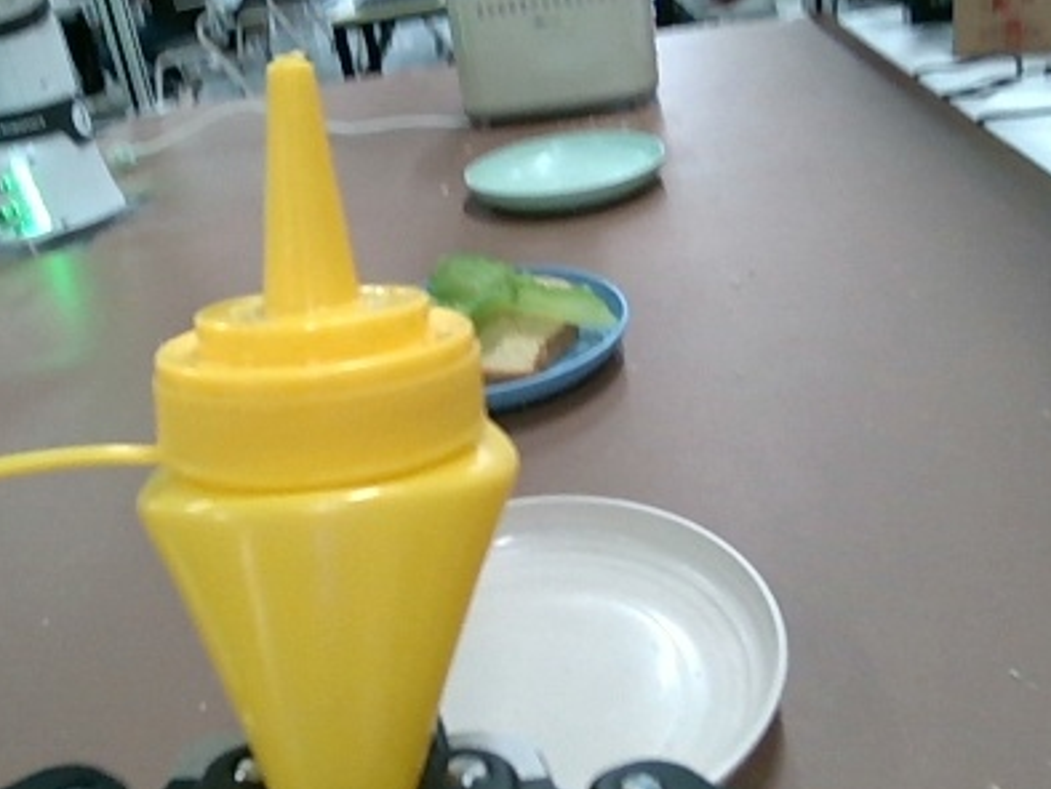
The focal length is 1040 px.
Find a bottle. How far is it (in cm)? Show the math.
Position in the image: (326, 491)
Opposite edges: (162, 468), (484, 554)
Span in the image = √((484 − 162)² + (554 − 468)²) = 333 px
Real span ≈ 3.7 cm
Distance = focal length × real span / span in the image = 1040 × 3.7 / 333 = 11.6 cm
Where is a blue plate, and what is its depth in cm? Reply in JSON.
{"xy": [593, 345], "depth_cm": 66.8}
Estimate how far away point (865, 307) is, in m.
0.694
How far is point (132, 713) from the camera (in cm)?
45.1
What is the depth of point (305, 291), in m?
0.115
